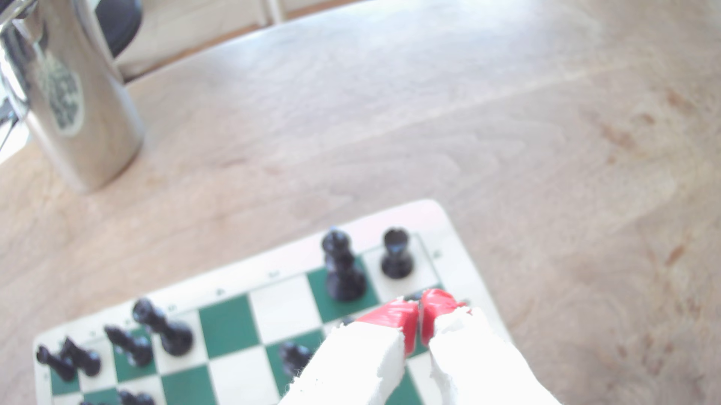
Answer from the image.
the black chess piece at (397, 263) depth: 269 mm
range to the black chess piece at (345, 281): 260 mm
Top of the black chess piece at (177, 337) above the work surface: 51 mm
